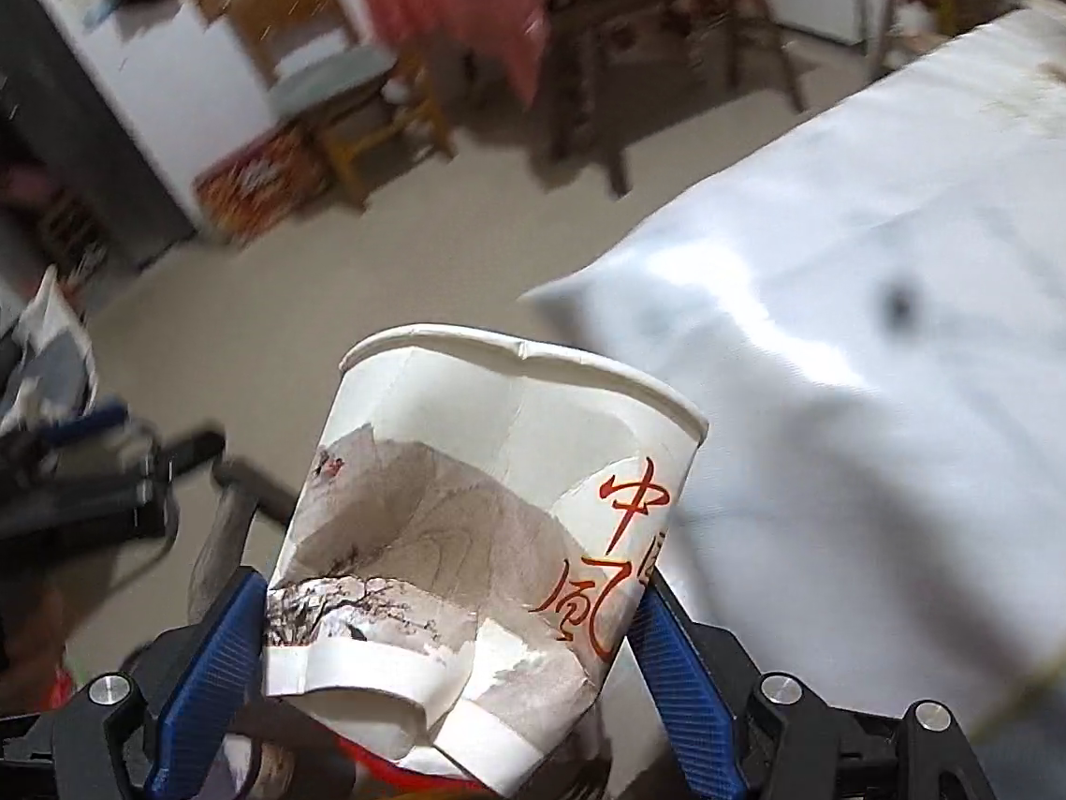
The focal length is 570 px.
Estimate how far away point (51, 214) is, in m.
2.26
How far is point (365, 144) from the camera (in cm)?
160.2
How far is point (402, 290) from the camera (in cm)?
140.6
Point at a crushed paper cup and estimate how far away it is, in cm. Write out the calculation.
Location: (489, 495)
Edges: (303, 489), (634, 610)
Span in the image = √((634 − 303)² + (610 − 489)²) = 352 px
Real span ≈ 6.4 cm
Depth = focal length × real span / span in the image = 570 × 6.4 / 352 = 10.4 cm
